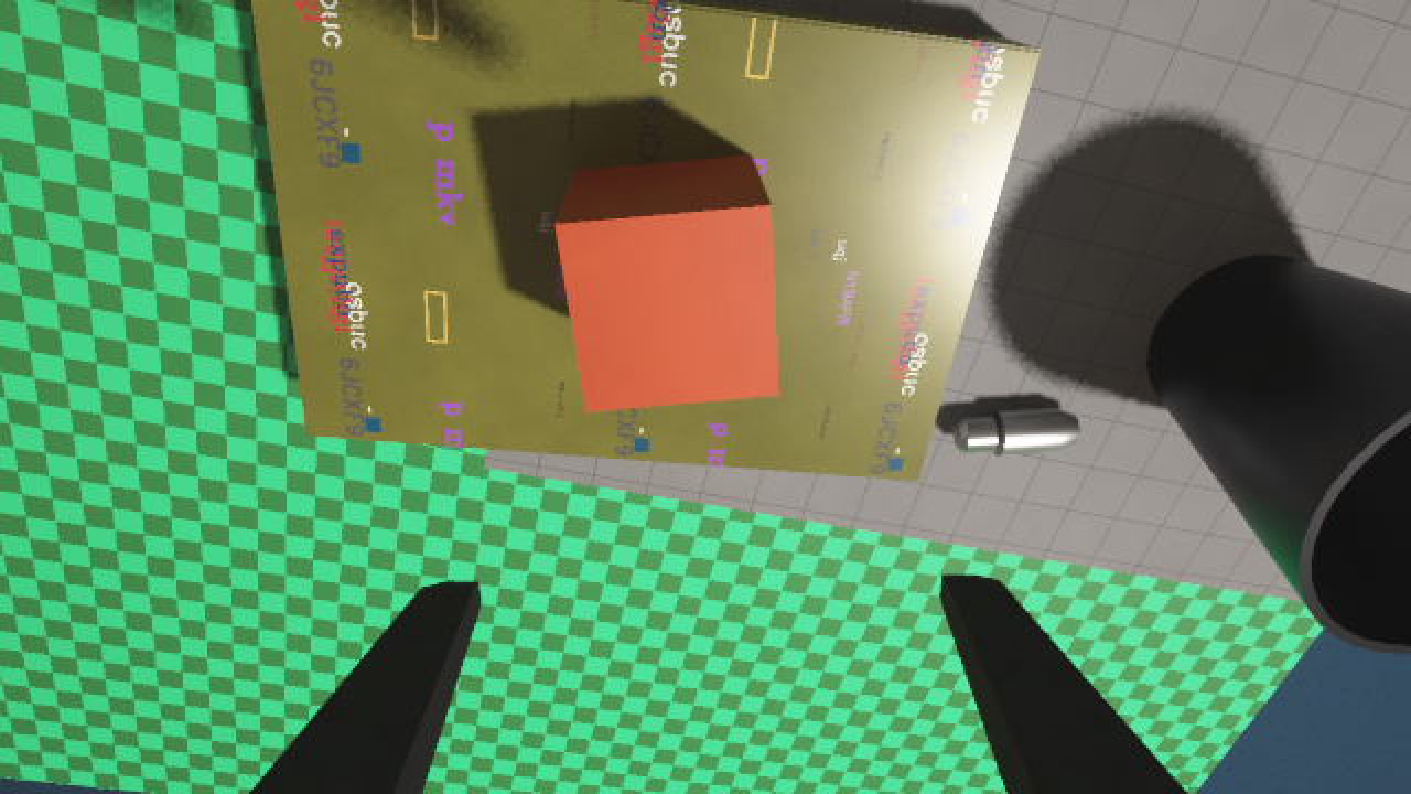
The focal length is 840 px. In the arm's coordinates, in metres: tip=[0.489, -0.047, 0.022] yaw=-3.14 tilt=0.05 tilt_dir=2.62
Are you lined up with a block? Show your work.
Block: at (671, 283)
Spot straight below the gripper: (689, 304)
Error right in the picture ≈ -0.004 m
Error up in the picture ≈ 0.005 m
Picture right, in the arm's axes = (cos(yaw), sin(yaw)) = (cos(-3.14), sin(-3.14)) = (-1.000, -0.002)
Picture up, in the arm's axes = (-sin(yaw), cos(yaw)) = (0.002, -1.000)
Move = error right × picture right + error up × picture up = -0.004 × (-1.000, -0.002) + 0.005 × (0.002, -1.000) = (0.004, -0.005) m
Target = tip + move = (0.489, -0.047) + (0.004, -0.005) = (0.493, -0.052) m
Distance to move = √(0.004² + (-0.005)²) = 0.006 m
Lined up (within 0.02 m)? 0.006 < 0.02, so yes
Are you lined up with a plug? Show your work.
Plug: at (1017, 431)
Spot straight below the gripper: (689, 304)
Error right in the picture ≈ 0.114 m
Error up in the picture ≈ -0.076 m
Picture right, in the arm's axes = (cos(yaw), sin(yaw)) = (cos(-3.14), sin(-3.14)) = (-1.000, -0.002)
Picture up, in the arm's axes = (-sin(yaw), cos(yaw)) = (0.002, -1.000)
Move = error right × picture right + error up × picture up = 0.114 × (-1.000, -0.002) + (-0.076) × (0.002, -1.000) = (-0.114, 0.076) m
Target = tip + move = (0.489, -0.047) + (-0.114, 0.076) = (0.375, 0.029) m
Distance to move = √((-0.114)² + 0.076²) = 0.137 m
Lined up (within 0.02 m)? 0.137 ≥ 0.02, so no
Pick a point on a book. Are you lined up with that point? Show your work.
Book: at (545, 91)
Spot straight below the gripper: (689, 304)
Error right in the picture ≈ -0.036 m
Error up in the picture ≈ 0.041 m
Picture right, in the arm's axes = (cos(yaw), sin(yaw)) = (cos(-3.14), sin(-3.14)) = (-1.000, -0.002)
Picture up, in the arm's axes = (-sin(yaw), cos(yaw)) = (0.002, -1.000)
Move = error right × picture right + error up × picture up = -0.036 × (-1.000, -0.002) + 0.041 × (0.002, -1.000) = (0.036, -0.041) m
Target = tip + move = (0.489, -0.047) + (0.036, -0.041) = (0.525, -0.088) m
Distance to move = √(0.036² + (-0.041)²) = 0.055 m
Lined up (within 0.02 m)? 0.055 ≥ 0.02, so no
